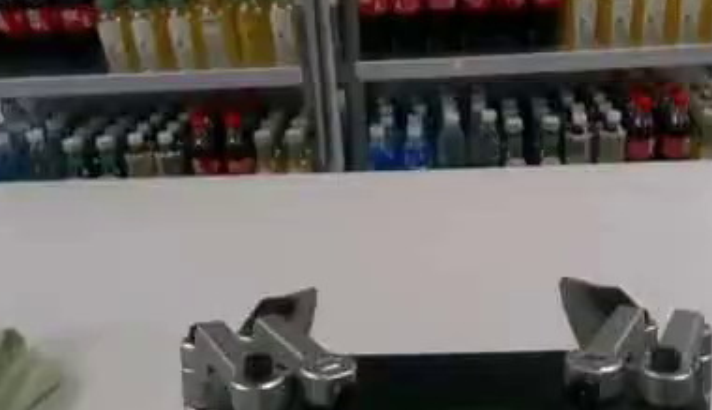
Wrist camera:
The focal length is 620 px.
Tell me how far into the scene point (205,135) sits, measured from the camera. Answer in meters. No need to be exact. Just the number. 1.40
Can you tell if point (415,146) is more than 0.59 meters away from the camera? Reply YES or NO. YES
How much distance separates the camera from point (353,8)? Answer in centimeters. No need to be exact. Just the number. 126
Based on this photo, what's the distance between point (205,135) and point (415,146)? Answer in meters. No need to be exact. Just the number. 0.46
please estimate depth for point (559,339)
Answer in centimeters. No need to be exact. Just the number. 38
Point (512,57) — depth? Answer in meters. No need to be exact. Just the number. 1.23
